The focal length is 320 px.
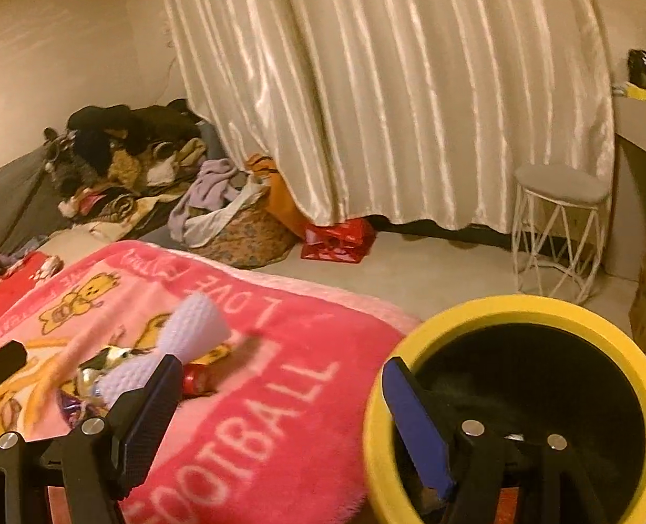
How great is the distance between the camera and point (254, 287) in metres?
0.428

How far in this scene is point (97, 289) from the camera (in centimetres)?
55.0

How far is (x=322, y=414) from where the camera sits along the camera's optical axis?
247 millimetres

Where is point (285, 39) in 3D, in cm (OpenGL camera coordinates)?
(-13.4, 99.2, -118.0)

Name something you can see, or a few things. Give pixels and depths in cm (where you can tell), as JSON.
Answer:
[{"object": "yellow-rimmed bin", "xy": [642, 369]}, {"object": "white wire stool", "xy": [558, 227]}, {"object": "small red can", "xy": [201, 378], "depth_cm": 28.1}]

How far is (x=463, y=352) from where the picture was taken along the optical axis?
28.1cm

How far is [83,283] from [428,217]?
1.323 metres

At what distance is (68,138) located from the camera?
127.2 centimetres

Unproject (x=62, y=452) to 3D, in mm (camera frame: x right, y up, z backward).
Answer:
(-65, -48, -50)

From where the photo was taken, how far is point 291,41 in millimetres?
1187

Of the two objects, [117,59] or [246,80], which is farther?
[117,59]

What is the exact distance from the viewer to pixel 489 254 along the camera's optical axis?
50.61 inches

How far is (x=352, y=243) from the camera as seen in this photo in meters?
1.508

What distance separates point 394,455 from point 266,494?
9.7cm

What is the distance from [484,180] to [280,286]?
3.554 feet

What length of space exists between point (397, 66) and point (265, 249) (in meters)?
1.038

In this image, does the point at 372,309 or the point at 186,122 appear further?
the point at 186,122
